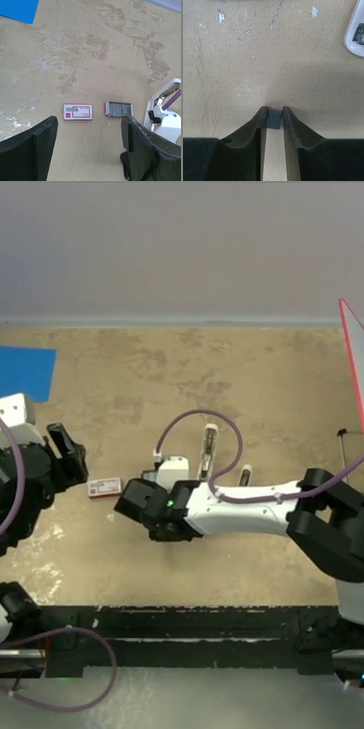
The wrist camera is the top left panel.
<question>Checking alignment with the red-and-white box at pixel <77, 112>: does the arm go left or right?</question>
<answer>left</answer>
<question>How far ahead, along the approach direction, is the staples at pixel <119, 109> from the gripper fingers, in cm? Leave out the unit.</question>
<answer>17.8</answer>
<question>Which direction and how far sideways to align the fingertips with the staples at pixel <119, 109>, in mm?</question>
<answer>right by 59</answer>
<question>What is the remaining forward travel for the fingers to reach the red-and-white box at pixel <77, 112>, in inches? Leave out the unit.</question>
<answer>5.8</answer>
